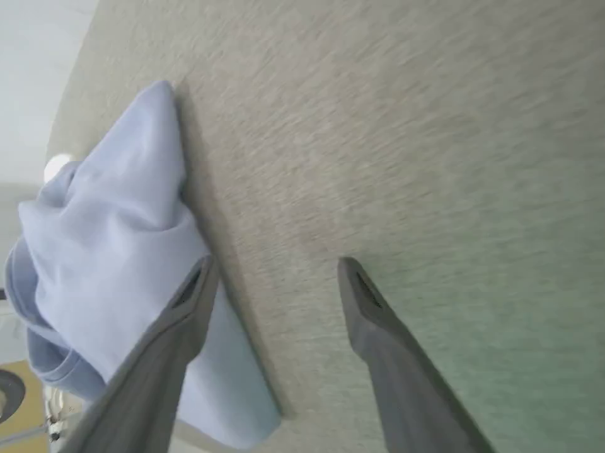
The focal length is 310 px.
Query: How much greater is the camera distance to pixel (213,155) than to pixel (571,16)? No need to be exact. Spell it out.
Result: four inches
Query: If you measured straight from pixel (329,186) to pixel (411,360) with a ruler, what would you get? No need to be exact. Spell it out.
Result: three inches
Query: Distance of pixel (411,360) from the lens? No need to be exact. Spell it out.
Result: three inches
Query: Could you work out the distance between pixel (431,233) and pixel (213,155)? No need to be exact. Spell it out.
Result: five inches
